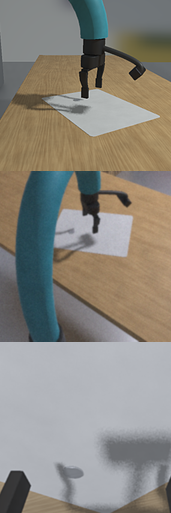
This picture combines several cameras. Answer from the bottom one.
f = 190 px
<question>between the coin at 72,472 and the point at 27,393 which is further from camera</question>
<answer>the coin at 72,472</answer>
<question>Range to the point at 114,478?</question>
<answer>21 cm</answer>
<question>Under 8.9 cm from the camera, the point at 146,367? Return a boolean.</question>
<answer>false</answer>
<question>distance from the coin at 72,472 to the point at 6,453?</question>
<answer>7 cm</answer>
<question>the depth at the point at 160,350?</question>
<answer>11 cm</answer>
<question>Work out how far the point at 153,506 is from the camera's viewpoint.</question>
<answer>24 cm</answer>
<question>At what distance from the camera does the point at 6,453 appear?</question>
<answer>20 cm</answer>
